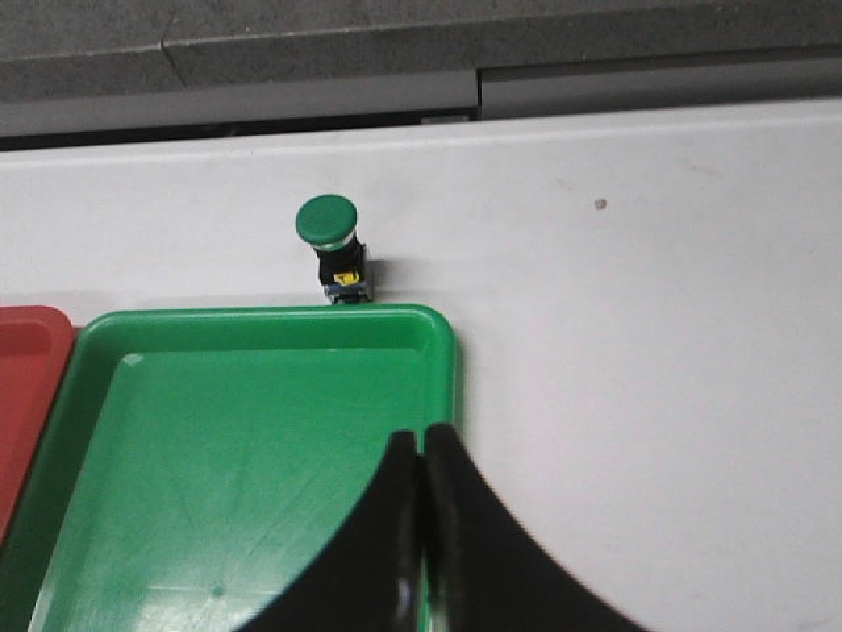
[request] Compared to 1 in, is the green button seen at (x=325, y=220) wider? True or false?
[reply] True.
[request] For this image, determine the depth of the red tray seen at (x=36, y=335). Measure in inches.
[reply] About 17.4 in from the camera.
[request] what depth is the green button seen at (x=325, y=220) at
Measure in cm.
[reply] The green button seen at (x=325, y=220) sits about 39.0 cm away.
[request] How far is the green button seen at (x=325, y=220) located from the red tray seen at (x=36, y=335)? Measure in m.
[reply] Approximately 0.220 m.
